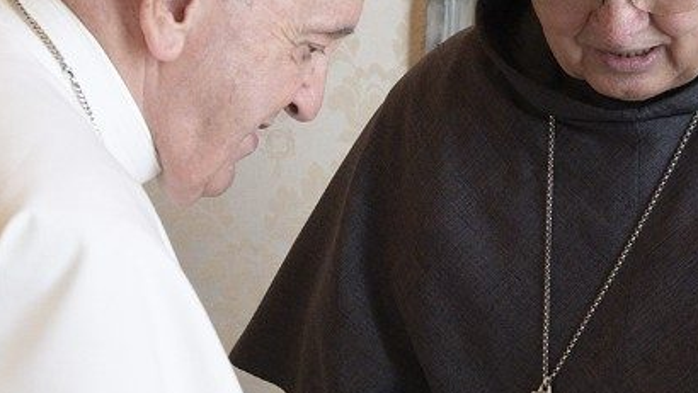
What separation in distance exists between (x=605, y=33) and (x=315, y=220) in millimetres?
717

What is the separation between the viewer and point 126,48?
181 cm

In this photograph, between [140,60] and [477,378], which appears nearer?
[140,60]

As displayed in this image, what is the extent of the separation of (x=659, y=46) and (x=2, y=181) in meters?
0.95

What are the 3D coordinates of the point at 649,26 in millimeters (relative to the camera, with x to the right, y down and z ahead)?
(380, -216, 2086)

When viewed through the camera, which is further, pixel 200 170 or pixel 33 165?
pixel 200 170

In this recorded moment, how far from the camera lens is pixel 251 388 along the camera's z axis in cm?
370

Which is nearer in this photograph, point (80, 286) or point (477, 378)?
point (80, 286)

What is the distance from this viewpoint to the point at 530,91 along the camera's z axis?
228cm

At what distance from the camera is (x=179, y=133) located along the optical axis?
6.14ft

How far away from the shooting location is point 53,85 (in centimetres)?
170

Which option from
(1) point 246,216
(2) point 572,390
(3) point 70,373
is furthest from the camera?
(1) point 246,216

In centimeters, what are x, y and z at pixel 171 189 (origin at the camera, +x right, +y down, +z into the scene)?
(-21, -1, 194)

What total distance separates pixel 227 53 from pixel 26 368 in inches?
19.9

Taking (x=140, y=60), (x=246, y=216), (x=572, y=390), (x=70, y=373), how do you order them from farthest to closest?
1. (x=246, y=216)
2. (x=572, y=390)
3. (x=140, y=60)
4. (x=70, y=373)

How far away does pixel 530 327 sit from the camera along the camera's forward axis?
2243 mm

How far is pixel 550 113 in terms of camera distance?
7.47 feet

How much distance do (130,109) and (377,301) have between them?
75cm

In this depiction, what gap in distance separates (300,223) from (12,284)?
215 cm

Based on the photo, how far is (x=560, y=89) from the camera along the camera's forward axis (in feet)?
7.64

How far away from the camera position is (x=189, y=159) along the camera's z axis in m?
1.90

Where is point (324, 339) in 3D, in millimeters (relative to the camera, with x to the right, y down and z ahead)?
(-36, 212, 2450)

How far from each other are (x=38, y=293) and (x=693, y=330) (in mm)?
920
